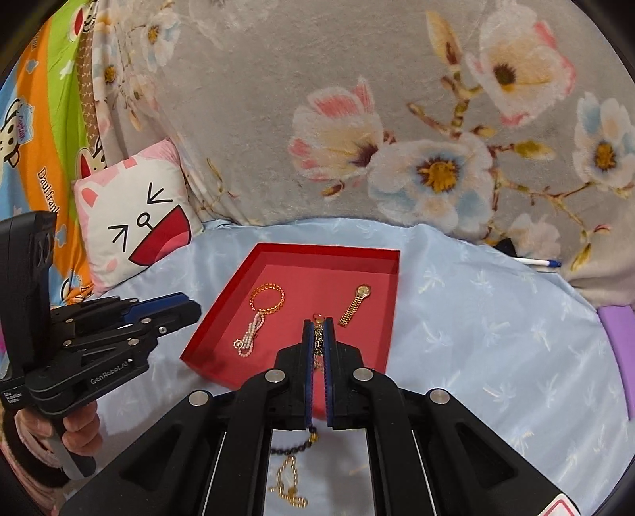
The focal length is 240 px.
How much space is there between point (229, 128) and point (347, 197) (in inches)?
10.93

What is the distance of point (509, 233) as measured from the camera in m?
0.346

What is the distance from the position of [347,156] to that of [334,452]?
16.49 inches

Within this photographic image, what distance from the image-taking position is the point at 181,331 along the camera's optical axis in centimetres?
35.8

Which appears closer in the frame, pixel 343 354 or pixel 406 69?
pixel 343 354

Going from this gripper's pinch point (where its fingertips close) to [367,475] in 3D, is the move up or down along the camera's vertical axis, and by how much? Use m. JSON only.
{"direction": "down", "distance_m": 0.171}

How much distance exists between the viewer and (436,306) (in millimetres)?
314

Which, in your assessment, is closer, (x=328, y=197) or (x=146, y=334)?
(x=146, y=334)

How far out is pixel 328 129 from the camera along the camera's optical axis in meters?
0.353

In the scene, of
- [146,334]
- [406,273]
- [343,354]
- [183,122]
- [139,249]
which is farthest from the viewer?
[139,249]

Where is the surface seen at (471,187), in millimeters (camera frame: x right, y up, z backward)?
(244, 127, -324)

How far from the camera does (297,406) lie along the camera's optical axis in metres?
0.066

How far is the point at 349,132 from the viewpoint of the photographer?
34.5 centimetres

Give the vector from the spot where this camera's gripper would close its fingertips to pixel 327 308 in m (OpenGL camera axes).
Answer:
(0.011, -0.023, -0.222)

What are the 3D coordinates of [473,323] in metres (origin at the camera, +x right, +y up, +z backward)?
(0.208, -0.076, -0.279)

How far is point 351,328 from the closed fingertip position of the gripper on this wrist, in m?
0.200

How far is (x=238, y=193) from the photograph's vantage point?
543 millimetres

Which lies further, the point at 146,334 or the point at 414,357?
the point at 414,357

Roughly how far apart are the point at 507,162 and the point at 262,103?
1.338 feet

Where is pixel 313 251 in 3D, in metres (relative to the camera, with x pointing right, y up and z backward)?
(-0.009, 0.025, -0.396)

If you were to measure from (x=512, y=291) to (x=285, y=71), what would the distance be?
481 mm

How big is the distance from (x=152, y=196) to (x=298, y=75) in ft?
1.484

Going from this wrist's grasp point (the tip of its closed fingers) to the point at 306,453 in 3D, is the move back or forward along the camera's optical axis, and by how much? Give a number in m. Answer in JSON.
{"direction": "forward", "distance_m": 0.074}

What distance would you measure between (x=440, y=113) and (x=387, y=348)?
12.63 inches

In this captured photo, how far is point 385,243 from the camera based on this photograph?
42.4 centimetres

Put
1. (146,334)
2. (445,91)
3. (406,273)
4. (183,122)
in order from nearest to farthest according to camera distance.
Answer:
(146,334) < (445,91) < (406,273) < (183,122)

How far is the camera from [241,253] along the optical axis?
0.493 metres
